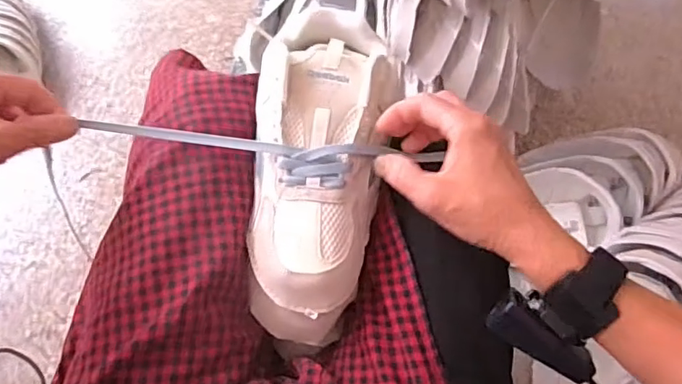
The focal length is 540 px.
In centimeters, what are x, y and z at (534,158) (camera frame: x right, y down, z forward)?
(31.3, -5.5, 87.9)

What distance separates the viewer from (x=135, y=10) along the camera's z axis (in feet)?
3.648

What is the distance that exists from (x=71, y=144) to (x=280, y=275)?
0.686 metres

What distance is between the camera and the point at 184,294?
0.387 m

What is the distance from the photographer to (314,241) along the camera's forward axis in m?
0.396

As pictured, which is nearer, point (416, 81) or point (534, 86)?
point (416, 81)

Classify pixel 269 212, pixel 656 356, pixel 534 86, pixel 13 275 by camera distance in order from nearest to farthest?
pixel 656 356 → pixel 269 212 → pixel 13 275 → pixel 534 86

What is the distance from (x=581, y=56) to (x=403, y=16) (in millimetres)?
364

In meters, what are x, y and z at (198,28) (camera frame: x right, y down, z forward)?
(-0.294, -0.338, 1.118)

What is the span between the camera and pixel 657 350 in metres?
0.309

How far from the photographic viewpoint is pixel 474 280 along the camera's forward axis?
0.418 m

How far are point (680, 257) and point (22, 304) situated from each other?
90.9 cm

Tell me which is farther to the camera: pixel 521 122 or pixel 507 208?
pixel 521 122

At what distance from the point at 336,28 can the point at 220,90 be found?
111 mm

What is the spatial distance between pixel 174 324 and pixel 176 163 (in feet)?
0.406

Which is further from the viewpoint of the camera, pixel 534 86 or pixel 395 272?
pixel 534 86

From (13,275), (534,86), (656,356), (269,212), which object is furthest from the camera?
(534,86)

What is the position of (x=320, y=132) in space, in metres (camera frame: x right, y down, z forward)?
(-0.015, -0.045, 0.412)

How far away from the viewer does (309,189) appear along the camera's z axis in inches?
16.02

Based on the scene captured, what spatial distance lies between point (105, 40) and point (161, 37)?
122 millimetres

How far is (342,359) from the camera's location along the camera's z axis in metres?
0.428

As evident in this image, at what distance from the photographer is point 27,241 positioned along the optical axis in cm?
84.7

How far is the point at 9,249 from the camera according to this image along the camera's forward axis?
0.836m
